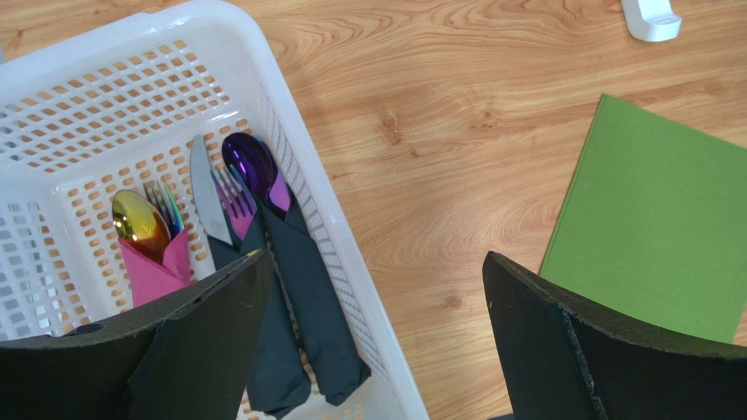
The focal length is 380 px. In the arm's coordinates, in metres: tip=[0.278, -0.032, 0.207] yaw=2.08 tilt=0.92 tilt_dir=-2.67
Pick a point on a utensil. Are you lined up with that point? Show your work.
Utensil: at (141, 226)
Going straight down, the gripper lands at: (370, 243)
Error right in the image ≈ -0.188 m
Error up in the image ≈ 0.014 m
Image right, in the arm's axes = (cos(yaw), sin(yaw)) = (cos(2.08), sin(2.08)) = (-0.487, 0.873)
Image up, in the arm's axes = (-sin(yaw), cos(yaw)) = (-0.873, -0.487)
Move = error right × image right + error up × image up = -0.188 × (-0.487, 0.873) + 0.014 × (-0.873, -0.487) = (0.079, -0.171) m
New position = tip + move = (0.278, -0.032) + (0.079, -0.171) = (0.357, -0.203) m
Length of the move = √(0.079² + (-0.171)²) = 0.188 m
Lined up (within 0.02 m)? 0.188 ≥ 0.02, so no
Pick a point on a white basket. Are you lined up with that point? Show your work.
White basket: at (167, 76)
Going straight down, the gripper lands at: (370, 243)
Error right in the image ≈ -0.150 m
Error up in the image ≈ 0.124 m
Image right, in the arm's axes = (cos(yaw), sin(yaw)) = (cos(2.08), sin(2.08)) = (-0.487, 0.873)
Image up, in the arm's axes = (-sin(yaw), cos(yaw)) = (-0.873, -0.487)
Move = error right × image right + error up × image up = -0.150 × (-0.487, 0.873) + 0.124 × (-0.873, -0.487) = (-0.035, -0.191) m
New position = tip + move = (0.278, -0.032) + (-0.035, -0.191) = (0.243, -0.223) m
Length of the move = √((-0.035)² + (-0.191)²) = 0.194 m
Lined up (within 0.02 m)? 0.194 ≥ 0.02, so no
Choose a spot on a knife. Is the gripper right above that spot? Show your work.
Knife: at (203, 187)
Going straight down, the gripper lands at: (370, 243)
Error right in the image ≈ -0.147 m
Error up in the image ≈ 0.049 m
Image right, in the arm's axes = (cos(yaw), sin(yaw)) = (cos(2.08), sin(2.08)) = (-0.487, 0.873)
Image up, in the arm's axes = (-sin(yaw), cos(yaw)) = (-0.873, -0.487)
Move = error right × image right + error up × image up = -0.147 × (-0.487, 0.873) + 0.049 × (-0.873, -0.487) = (0.029, -0.152) m
New position = tip + move = (0.278, -0.032) + (0.029, -0.152) = (0.307, -0.184) m
Length of the move = √(0.029² + (-0.152)²) = 0.155 m
Lined up (within 0.02 m)? 0.155 ≥ 0.02, so no
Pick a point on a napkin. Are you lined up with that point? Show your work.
Napkin: at (156, 279)
Going straight down, the gripper lands at: (370, 243)
Error right in the image ≈ -0.176 m
Error up in the image ≈ -0.029 m
Image right, in the arm's axes = (cos(yaw), sin(yaw)) = (cos(2.08), sin(2.08)) = (-0.487, 0.873)
Image up, in the arm's axes = (-sin(yaw), cos(yaw)) = (-0.873, -0.487)
Move = error right × image right + error up × image up = -0.176 × (-0.487, 0.873) + (-0.029) × (-0.873, -0.487) = (0.111, -0.140) m
New position = tip + move = (0.278, -0.032) + (0.111, -0.140) = (0.389, -0.172) m
Length of the move = √(0.111² + (-0.140)²) = 0.179 m
Lined up (within 0.02 m)? 0.179 ≥ 0.02, so no
